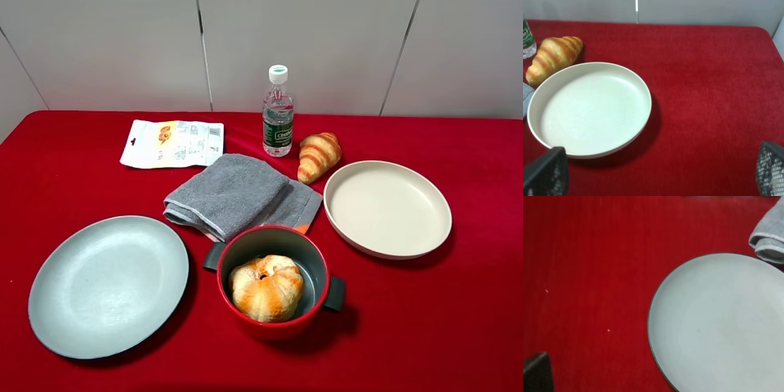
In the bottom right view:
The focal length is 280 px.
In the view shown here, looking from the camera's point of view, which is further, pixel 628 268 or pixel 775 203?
pixel 775 203

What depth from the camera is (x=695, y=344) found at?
35.5 cm

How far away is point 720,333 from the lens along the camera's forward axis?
1.195 feet

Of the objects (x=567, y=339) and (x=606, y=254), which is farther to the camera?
(x=606, y=254)

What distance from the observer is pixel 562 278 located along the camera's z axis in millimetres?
403

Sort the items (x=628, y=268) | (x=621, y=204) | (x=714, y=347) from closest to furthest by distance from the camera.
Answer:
1. (x=714, y=347)
2. (x=628, y=268)
3. (x=621, y=204)

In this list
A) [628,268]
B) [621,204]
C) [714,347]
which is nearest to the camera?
[714,347]

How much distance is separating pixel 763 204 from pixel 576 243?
316mm

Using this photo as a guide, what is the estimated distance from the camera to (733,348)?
0.355m

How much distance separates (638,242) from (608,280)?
7.9cm

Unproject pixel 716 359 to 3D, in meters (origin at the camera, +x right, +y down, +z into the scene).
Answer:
(0.078, 0.080, 0.347)

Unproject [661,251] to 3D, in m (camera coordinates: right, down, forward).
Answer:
(0.013, -0.065, 0.431)

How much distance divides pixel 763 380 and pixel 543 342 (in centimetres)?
27.1

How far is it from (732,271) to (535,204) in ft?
1.066

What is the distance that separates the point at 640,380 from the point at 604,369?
4.6 cm

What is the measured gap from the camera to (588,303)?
38.6 cm

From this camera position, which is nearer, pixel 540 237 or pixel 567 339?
pixel 567 339

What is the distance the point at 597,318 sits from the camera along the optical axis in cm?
37.6

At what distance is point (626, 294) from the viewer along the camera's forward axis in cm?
39.5

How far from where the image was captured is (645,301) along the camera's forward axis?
1.282 feet

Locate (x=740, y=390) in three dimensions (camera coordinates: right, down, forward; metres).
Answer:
(0.102, 0.112, 0.328)

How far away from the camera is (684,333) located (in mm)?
360

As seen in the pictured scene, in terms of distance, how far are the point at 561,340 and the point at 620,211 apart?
22.5 centimetres
